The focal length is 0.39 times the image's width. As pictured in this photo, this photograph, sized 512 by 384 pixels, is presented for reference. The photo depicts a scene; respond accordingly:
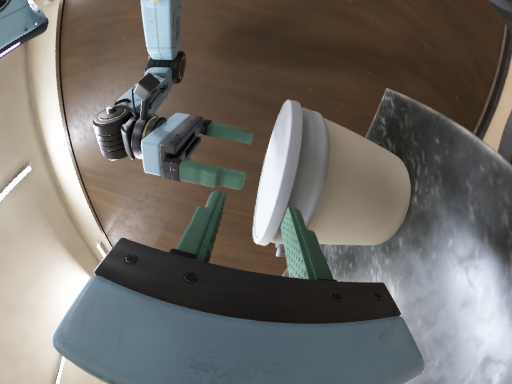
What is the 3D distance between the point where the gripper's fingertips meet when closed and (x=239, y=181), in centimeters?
7.1

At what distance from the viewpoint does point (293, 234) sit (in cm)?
12.0

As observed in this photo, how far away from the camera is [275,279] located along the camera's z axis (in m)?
0.062

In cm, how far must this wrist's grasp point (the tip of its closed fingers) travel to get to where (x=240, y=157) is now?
62.7

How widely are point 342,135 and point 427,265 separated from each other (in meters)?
0.187

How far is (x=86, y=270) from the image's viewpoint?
1.414 meters

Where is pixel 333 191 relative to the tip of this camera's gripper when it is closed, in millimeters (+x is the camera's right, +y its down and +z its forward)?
(80, -15, 38)

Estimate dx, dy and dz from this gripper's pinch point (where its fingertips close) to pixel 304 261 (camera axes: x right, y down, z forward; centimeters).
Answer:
(2.6, 2.1, -5.7)

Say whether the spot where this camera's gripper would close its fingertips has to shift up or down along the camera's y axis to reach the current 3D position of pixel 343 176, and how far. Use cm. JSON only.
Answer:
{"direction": "up", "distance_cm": 3.0}

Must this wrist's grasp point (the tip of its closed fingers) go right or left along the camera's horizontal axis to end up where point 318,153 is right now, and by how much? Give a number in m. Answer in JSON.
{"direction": "right", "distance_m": 0.062}

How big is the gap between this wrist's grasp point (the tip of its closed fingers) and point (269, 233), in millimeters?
61

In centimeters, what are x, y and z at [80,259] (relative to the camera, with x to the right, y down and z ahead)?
(-174.0, 66.9, 132.6)

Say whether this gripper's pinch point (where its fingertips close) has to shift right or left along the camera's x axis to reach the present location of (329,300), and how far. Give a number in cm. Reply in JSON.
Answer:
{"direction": "right", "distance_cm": 2.6}

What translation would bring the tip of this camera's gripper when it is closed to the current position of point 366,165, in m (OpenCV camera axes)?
(0.126, -0.044, 0.046)

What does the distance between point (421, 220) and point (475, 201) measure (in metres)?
0.081

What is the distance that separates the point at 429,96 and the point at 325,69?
46.2 cm

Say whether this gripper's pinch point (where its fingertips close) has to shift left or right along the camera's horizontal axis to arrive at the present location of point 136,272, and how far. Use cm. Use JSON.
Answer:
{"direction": "left", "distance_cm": 3.5}

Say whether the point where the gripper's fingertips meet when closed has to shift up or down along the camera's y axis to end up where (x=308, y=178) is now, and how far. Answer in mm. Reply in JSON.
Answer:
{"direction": "up", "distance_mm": 27}

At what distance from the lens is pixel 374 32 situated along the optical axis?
1.345 ft

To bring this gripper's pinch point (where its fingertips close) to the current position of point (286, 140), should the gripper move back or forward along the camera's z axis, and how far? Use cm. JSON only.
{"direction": "forward", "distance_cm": 4.7}
